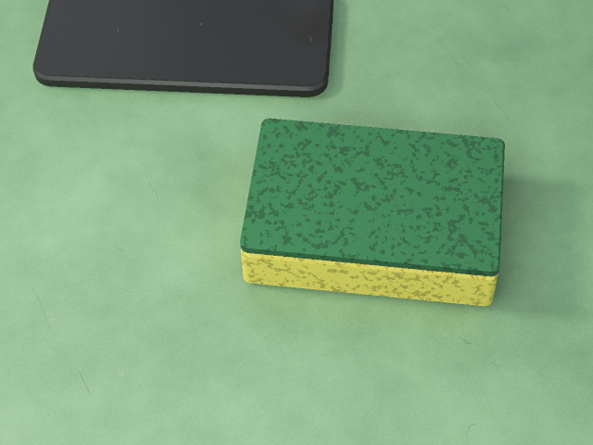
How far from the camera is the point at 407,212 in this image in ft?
1.848

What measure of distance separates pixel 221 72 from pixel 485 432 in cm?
23.1

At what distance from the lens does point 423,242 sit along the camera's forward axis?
21.82 inches

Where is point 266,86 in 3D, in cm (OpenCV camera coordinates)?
(-1.5, -6.9, 64.0)

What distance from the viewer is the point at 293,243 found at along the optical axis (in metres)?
0.555

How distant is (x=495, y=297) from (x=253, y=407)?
12.2 cm

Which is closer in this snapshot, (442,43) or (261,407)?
(261,407)

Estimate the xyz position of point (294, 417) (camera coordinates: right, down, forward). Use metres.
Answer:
(-0.001, 0.084, 0.542)

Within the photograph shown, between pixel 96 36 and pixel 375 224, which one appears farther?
pixel 96 36

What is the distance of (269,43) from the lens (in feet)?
2.151

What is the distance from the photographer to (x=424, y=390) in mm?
548

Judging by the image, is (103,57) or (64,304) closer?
(64,304)

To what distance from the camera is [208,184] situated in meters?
0.614

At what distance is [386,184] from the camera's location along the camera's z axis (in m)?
0.572

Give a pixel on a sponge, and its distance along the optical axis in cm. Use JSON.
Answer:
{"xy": [374, 211], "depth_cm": 56.4}

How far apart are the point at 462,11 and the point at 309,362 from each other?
0.229 metres

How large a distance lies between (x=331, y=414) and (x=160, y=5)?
25.3 cm

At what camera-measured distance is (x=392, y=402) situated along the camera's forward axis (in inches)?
21.46
